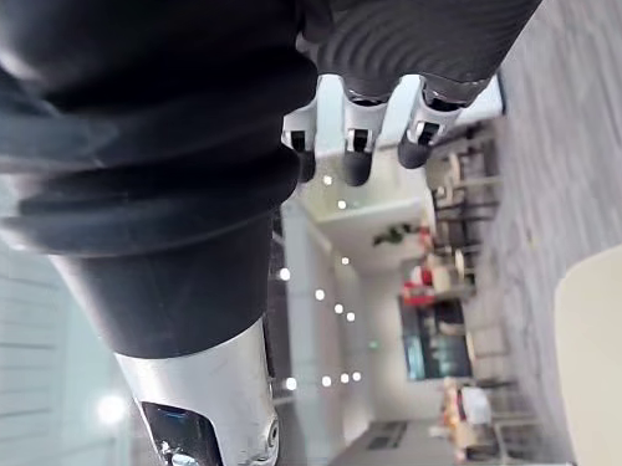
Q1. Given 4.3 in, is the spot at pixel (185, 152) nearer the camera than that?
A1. Yes

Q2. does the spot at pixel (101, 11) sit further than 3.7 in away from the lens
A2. No

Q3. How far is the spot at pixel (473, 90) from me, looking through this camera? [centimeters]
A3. 12.1 cm

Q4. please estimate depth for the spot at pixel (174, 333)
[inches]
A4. 2.4 in

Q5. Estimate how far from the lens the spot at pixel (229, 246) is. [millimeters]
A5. 61 mm

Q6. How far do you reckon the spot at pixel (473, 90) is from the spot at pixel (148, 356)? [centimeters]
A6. 11.8 cm

